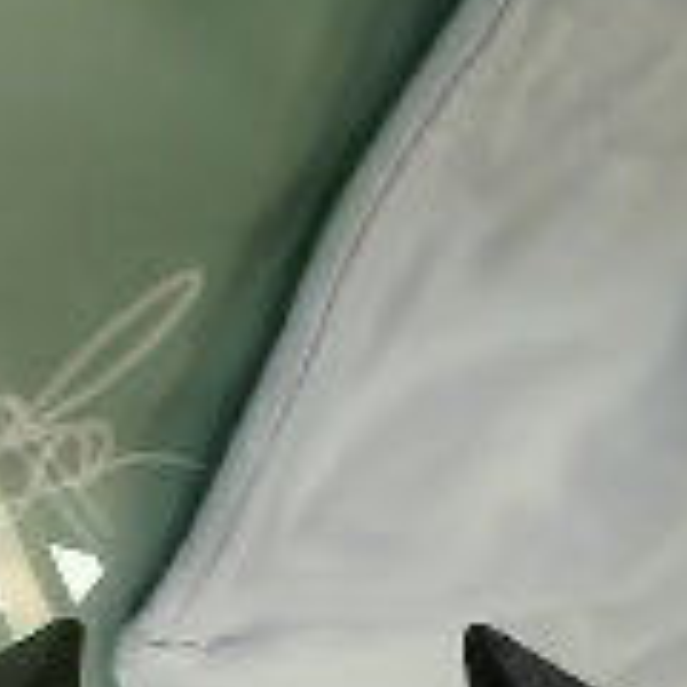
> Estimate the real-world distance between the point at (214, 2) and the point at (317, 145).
2.9 centimeters
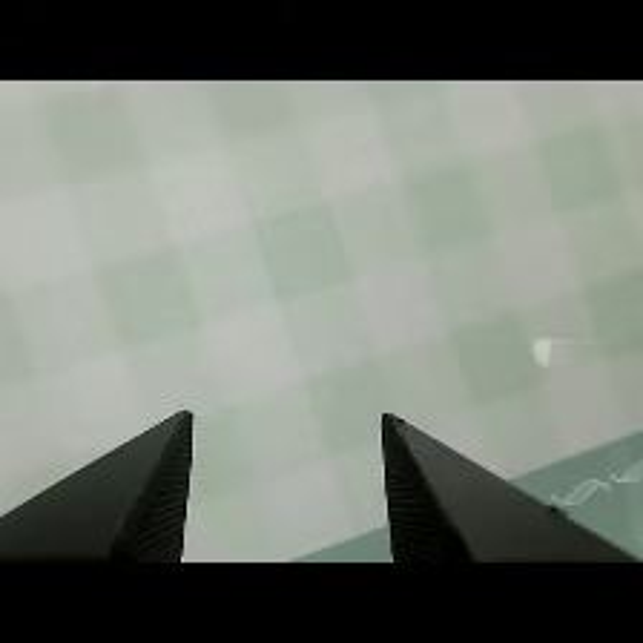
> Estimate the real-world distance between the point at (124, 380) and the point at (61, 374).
2.8 centimeters
